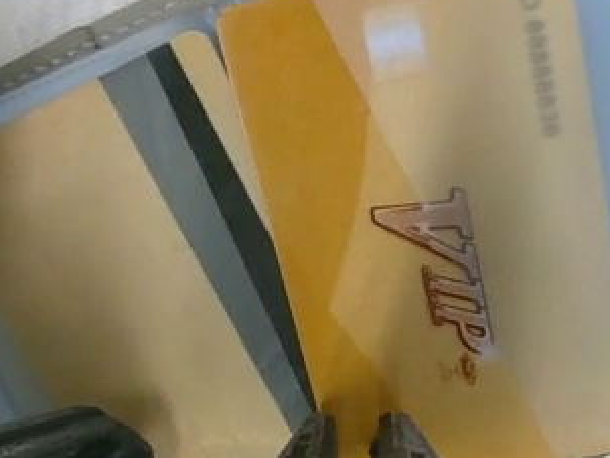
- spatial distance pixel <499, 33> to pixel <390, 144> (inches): 1
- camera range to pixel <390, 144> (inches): 6
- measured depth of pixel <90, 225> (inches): 6
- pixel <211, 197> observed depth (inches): 6
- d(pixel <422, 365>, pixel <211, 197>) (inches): 2
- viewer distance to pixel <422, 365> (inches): 6
